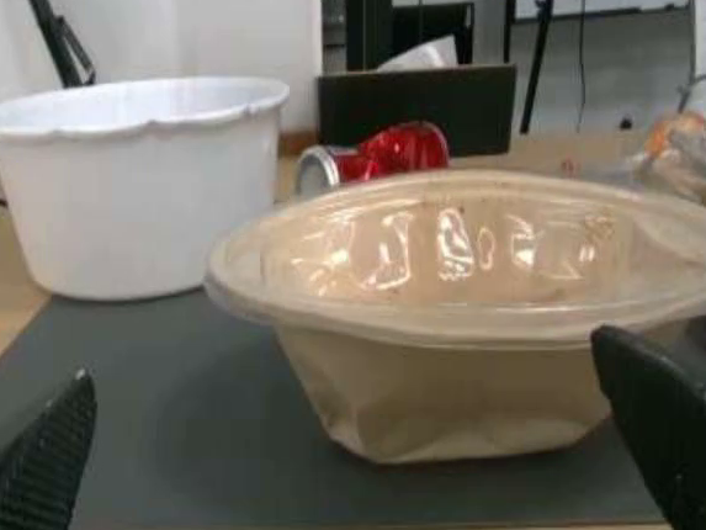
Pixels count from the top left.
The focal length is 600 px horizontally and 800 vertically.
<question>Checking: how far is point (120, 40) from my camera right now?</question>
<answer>About 76.8 centimeters from the camera.</answer>
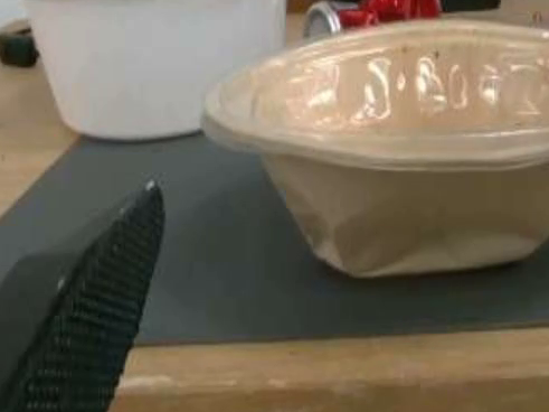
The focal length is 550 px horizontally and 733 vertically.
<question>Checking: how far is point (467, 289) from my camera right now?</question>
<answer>About 24.4 centimeters from the camera.</answer>
